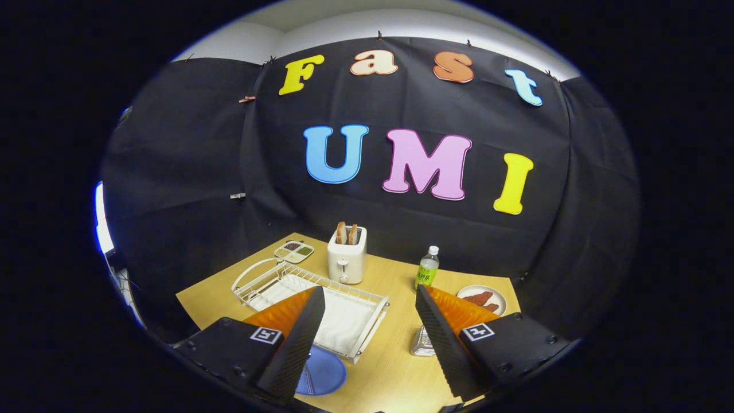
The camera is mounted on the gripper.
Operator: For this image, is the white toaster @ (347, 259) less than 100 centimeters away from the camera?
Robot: Yes
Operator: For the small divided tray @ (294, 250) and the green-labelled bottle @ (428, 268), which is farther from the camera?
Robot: The small divided tray
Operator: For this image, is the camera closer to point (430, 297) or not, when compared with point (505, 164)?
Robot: Yes
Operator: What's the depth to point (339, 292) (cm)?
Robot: Roughly 56.2 centimeters
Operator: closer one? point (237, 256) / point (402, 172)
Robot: Point (402, 172)
